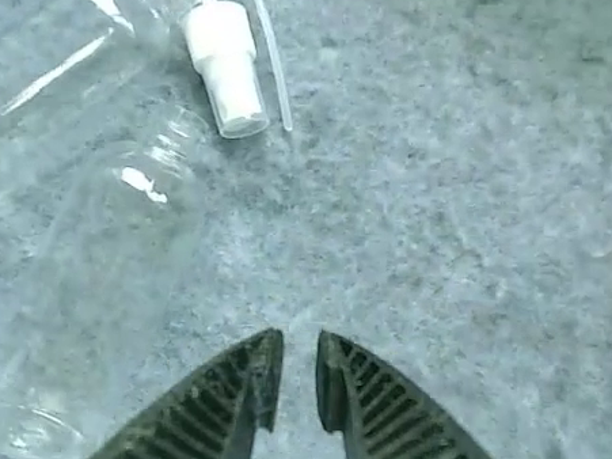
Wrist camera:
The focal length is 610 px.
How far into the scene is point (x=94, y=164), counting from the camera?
22.4 cm
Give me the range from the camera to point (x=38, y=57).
23.4 cm
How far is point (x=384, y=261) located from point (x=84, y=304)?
10.4 cm
